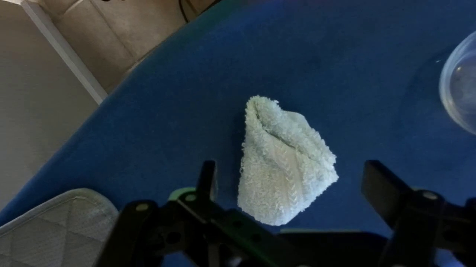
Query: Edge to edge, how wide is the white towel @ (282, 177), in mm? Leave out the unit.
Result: 77
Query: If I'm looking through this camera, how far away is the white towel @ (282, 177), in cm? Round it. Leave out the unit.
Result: 22
